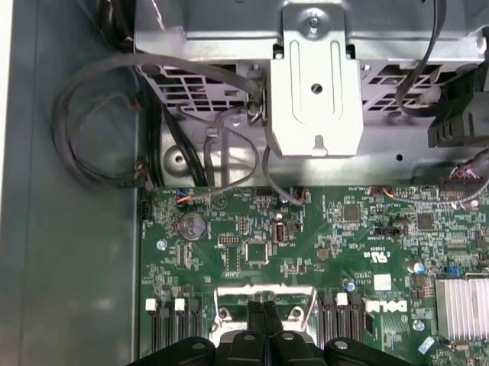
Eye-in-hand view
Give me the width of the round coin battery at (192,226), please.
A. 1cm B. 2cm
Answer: B
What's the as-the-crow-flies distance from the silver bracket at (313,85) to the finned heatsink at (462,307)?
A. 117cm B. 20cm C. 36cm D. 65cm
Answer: B
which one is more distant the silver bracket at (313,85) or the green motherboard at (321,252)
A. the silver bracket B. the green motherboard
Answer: B
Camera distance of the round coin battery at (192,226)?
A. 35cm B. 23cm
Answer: B
